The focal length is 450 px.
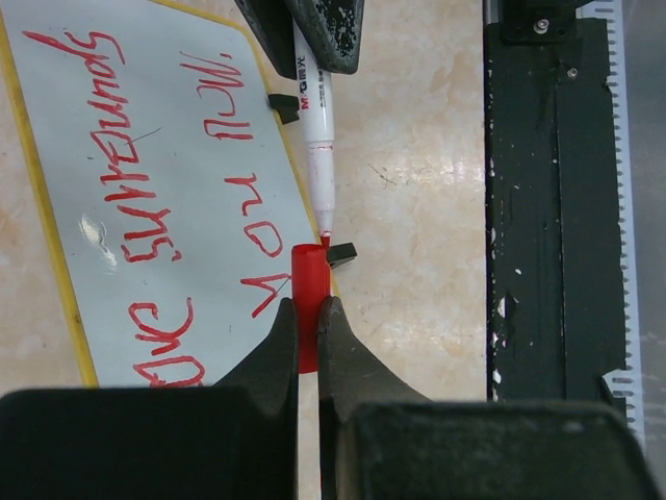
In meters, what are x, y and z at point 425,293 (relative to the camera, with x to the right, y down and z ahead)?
(0.082, 0.039, 0.410)

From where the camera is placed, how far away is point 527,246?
1.368ft

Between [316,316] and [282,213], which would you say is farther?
[282,213]

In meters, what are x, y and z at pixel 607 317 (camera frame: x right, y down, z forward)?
(0.243, 0.060, 0.407)

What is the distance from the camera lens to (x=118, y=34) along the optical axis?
0.976 ft

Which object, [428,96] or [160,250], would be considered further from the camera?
[428,96]

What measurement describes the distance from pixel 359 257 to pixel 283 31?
295mm

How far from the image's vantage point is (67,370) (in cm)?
39.0

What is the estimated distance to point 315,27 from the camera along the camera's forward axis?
0.120m

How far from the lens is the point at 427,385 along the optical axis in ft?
1.312

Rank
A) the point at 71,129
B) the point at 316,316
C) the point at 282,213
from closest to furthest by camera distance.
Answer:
the point at 316,316 < the point at 71,129 < the point at 282,213

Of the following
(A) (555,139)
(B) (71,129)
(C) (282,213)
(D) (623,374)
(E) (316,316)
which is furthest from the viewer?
(A) (555,139)

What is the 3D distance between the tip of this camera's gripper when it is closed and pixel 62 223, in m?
0.165

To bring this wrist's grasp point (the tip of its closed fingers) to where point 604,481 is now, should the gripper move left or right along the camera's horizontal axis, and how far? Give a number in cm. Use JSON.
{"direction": "right", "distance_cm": 2.5}

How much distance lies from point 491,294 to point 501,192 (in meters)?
0.095

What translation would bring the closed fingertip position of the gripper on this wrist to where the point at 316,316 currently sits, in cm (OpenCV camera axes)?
(0.2, -0.1, -2.6)

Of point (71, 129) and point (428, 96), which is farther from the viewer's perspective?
point (428, 96)

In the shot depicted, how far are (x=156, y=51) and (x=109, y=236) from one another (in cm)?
15.2

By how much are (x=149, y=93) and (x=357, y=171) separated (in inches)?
7.66

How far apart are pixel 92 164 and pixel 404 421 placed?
274 mm

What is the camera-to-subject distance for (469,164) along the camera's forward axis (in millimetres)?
428

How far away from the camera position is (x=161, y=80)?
0.314 m

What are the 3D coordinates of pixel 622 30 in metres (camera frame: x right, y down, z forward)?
(0.281, -0.213, 0.445)

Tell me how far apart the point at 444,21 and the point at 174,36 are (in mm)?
264

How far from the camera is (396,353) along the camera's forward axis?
40.3 centimetres

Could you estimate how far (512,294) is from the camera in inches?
16.19

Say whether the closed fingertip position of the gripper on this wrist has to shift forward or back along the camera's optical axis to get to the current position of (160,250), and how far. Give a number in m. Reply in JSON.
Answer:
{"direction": "forward", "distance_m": 0.122}
